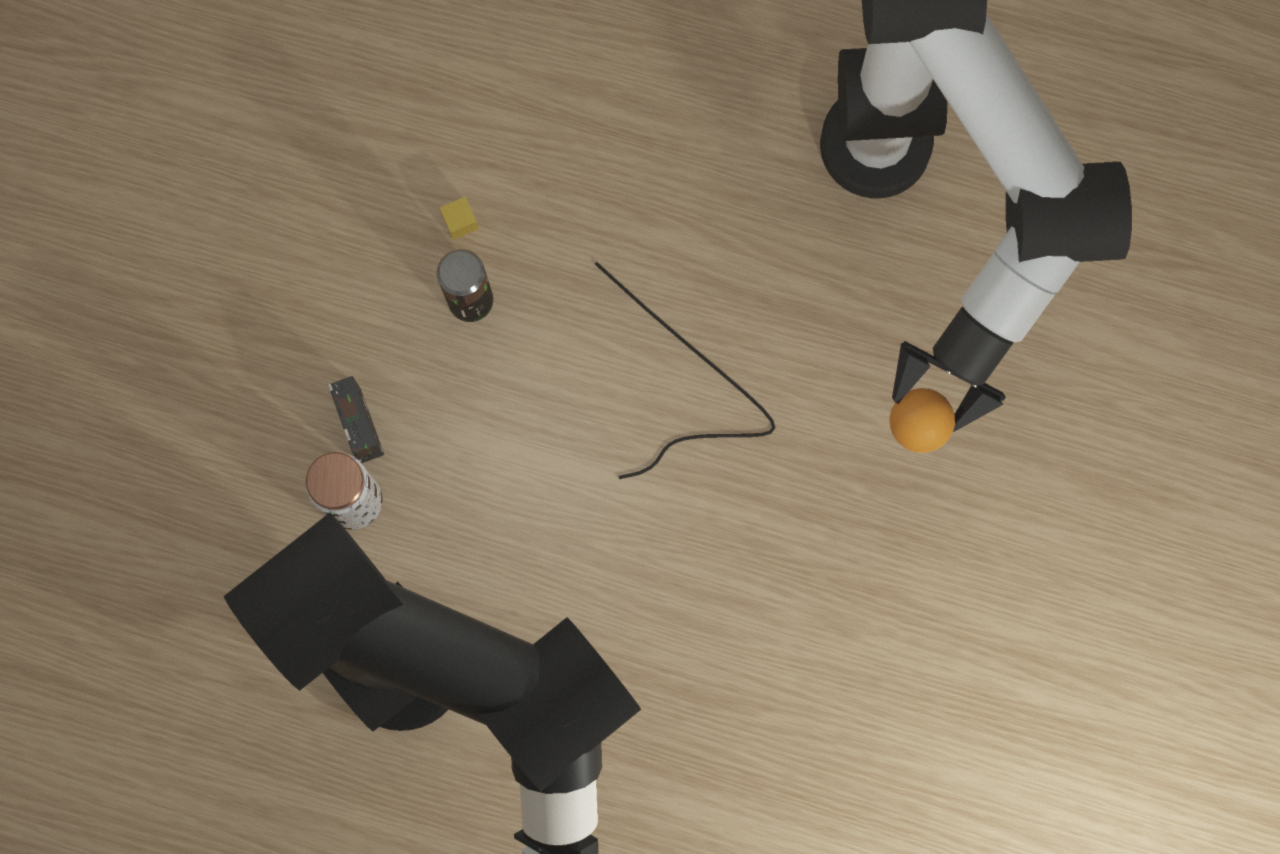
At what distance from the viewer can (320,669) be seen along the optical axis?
6.264 ft

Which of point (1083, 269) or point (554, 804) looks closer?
point (554, 804)

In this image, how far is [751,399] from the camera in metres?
2.506

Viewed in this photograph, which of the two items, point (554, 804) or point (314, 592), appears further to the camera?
point (554, 804)

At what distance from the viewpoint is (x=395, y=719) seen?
2413 mm

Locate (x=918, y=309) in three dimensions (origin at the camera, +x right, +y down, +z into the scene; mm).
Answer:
(321, -136, 2528)

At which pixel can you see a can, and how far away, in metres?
(465,285), 2.401 metres

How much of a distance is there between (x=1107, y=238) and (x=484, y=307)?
0.722 metres

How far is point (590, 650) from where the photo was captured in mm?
1951

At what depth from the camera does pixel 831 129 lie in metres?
2.532

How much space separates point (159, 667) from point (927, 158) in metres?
1.049

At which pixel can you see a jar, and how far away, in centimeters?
[344, 490], 234.6 centimeters

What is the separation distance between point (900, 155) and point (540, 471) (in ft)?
1.795

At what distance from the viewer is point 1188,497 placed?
248.5 cm

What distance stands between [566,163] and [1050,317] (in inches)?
23.21

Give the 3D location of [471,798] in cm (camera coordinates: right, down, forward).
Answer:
(-18.7, 41.2, 243.1)

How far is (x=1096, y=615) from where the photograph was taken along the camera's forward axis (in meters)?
2.461

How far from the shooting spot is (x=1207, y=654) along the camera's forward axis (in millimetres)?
2452
